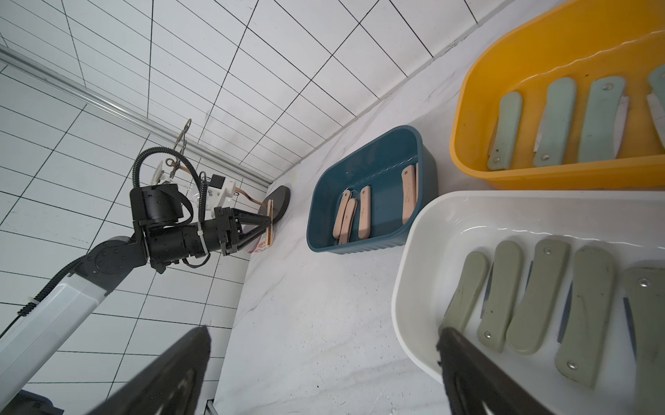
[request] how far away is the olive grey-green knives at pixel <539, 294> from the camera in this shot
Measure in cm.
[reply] 20.5 centimetres
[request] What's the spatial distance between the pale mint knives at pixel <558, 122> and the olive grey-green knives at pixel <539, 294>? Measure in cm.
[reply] 16.3 centimetres
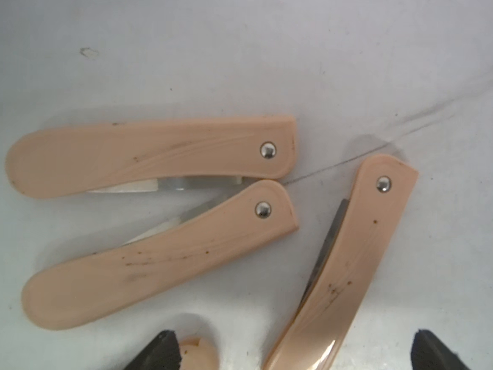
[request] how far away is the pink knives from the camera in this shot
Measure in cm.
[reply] 9.7 centimetres
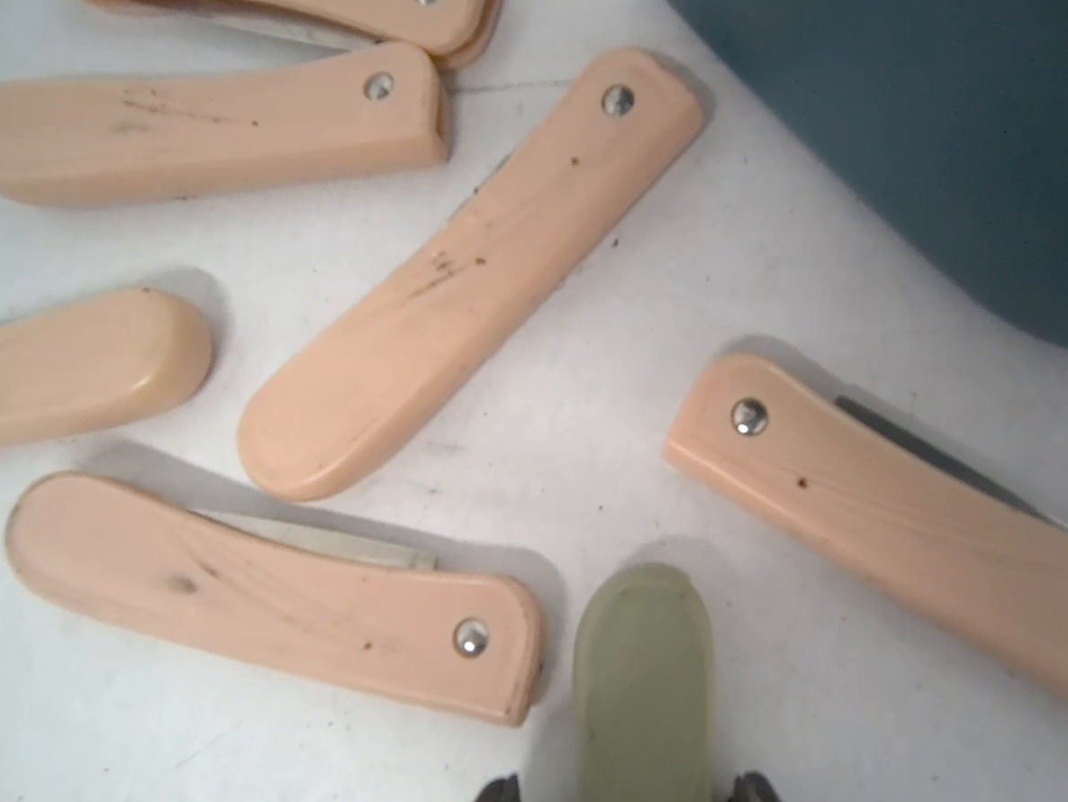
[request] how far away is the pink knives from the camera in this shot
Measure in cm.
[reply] 10.1 centimetres
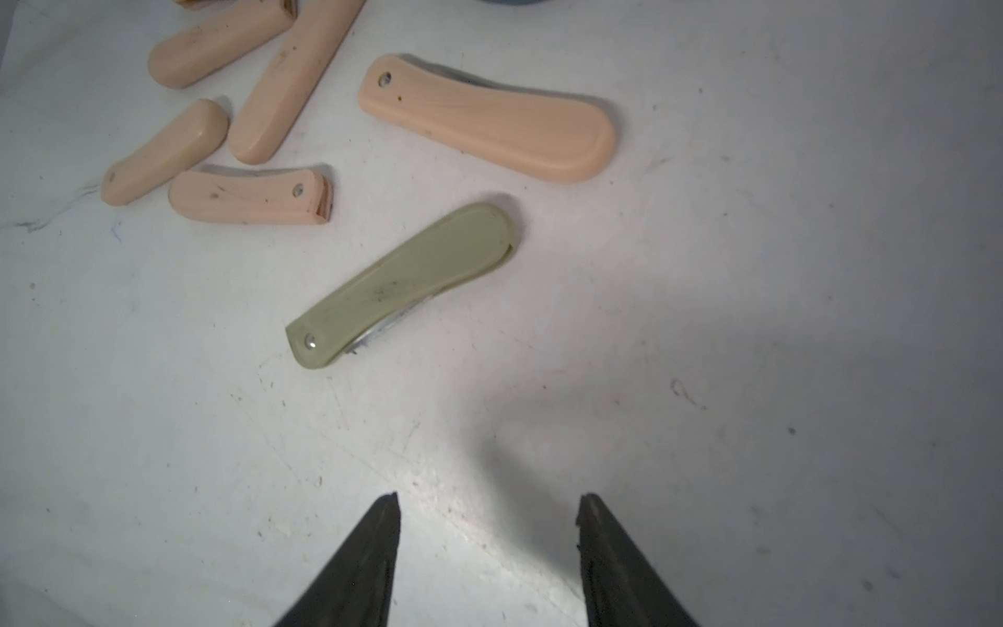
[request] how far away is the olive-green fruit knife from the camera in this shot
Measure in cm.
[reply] 13.1 centimetres
